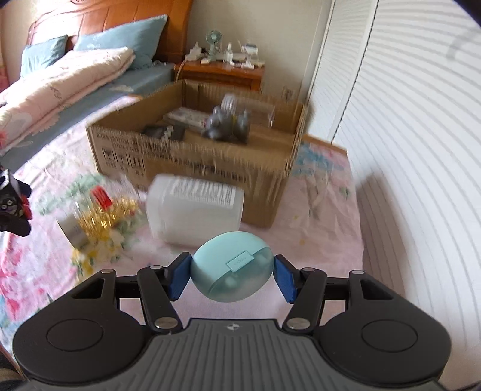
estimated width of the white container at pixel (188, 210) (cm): 8.1
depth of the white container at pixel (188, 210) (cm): 18.4
